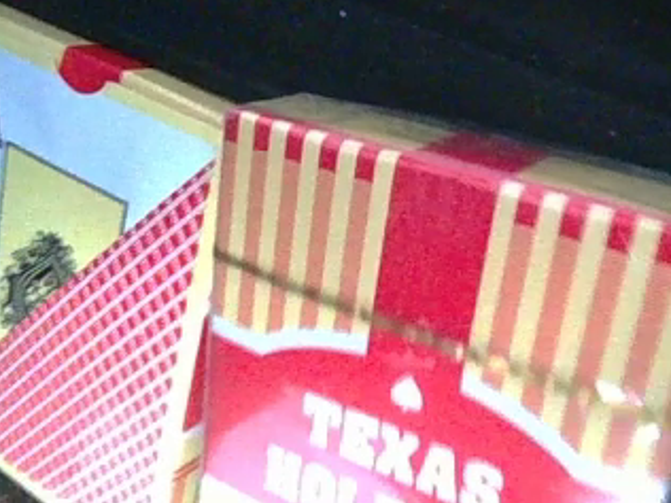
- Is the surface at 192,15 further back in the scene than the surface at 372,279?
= yes
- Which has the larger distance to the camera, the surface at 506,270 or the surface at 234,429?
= surface at 234,429
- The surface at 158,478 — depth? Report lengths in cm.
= 15.2
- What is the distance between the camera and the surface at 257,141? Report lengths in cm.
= 10.6
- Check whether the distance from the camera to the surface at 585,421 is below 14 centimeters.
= yes
